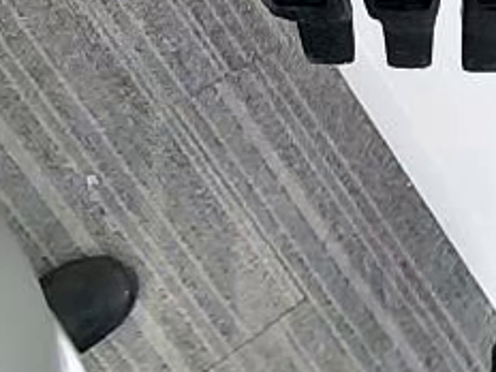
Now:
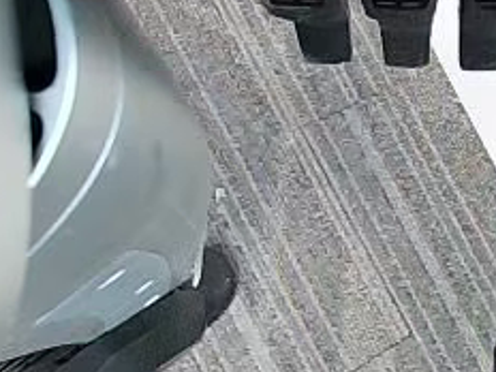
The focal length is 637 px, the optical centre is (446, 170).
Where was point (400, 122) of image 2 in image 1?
[276, 91]
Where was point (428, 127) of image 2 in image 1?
[306, 94]
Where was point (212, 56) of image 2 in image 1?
[64, 38]
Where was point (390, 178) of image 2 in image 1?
[270, 149]
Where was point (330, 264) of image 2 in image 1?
[216, 239]
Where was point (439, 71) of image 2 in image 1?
hidden
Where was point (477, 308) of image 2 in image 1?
[369, 266]
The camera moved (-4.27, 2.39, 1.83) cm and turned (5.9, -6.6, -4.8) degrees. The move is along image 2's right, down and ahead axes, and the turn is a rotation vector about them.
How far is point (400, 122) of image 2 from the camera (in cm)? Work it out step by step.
Same point in image 1: (276, 91)
Lens distortion: small
With the camera's turn undone = (276, 91) rotated by (-5.9, 6.6, 4.8) degrees = (358, 148)
Shift in x = 358 - 400 = -42 px
Pixels from centre = 358 - 446 = -88 px
Depth = (focal length * move right - pixels from centre * move ahead) / shift = (637 * (-4.27) - (-88) * 1.83) / (-42) = (-2719.99 - (-161.04)) / (-42) = -2558.95 / (-42) = 60.9 cm
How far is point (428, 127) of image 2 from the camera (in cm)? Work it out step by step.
Same point in image 1: (306, 94)
Lens distortion: small
With the camera's turn undone = (306, 94) rotated by (-5.9, 6.6, 4.8) degrees = (386, 153)
Shift in x = 386 - 428 = -42 px
Pixels from centre = 386 - 446 = -60 px
Depth = (focal length * move right - pixels from centre * move ahead) / shift = (637 * (-4.27) - (-60) * 1.83) / (-42) = (-2719.99 - (-109.8)) / (-42) = -2610.19 / (-42) = 62.1 cm
